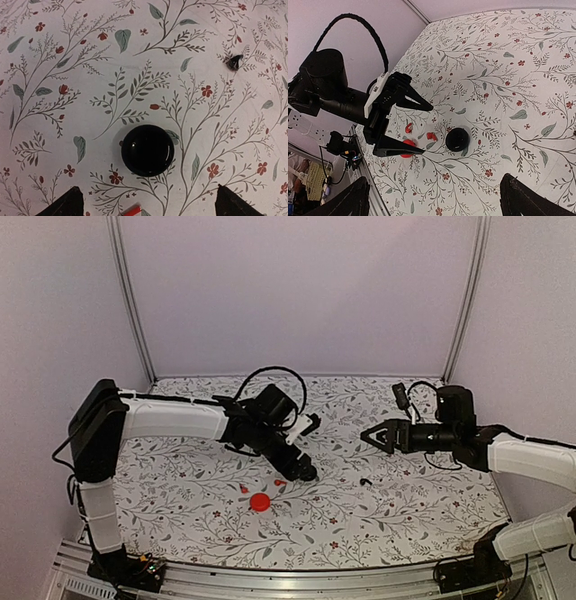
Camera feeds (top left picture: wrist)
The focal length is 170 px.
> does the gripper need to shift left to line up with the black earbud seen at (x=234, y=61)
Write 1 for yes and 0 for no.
0
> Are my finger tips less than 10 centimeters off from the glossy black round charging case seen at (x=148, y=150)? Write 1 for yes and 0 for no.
1
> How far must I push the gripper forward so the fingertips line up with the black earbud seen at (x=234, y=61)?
About 12.5 centimeters.
